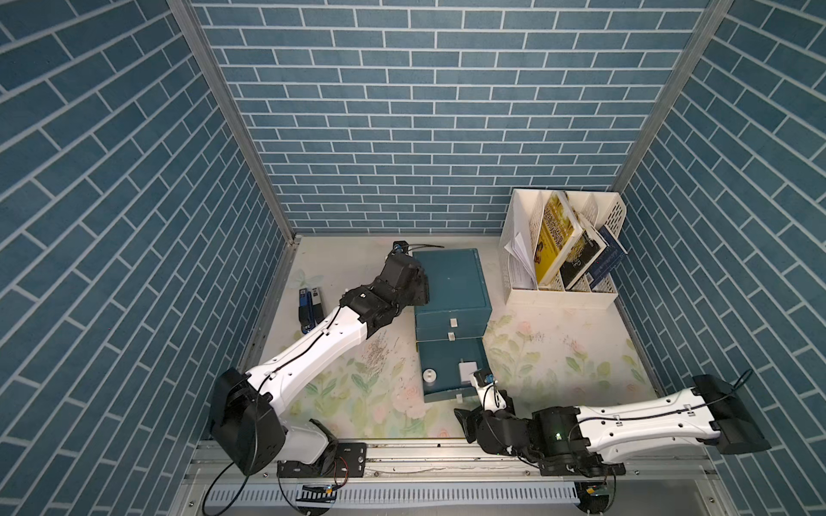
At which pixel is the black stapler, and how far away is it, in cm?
(315, 291), 102.7 cm
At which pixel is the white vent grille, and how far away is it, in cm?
(237, 495), 34.8 cm
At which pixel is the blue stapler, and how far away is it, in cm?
(306, 299), 102.0 cm
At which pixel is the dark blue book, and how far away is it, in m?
(614, 251), 0.975 m
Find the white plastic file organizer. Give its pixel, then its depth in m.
(559, 248), 0.944 m
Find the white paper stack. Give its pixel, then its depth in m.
(515, 245), 0.854 m
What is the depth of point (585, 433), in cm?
50.7
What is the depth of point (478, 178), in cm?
107.5
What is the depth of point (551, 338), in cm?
96.6
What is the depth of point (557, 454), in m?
0.521
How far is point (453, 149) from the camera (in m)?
0.997
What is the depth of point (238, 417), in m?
0.446
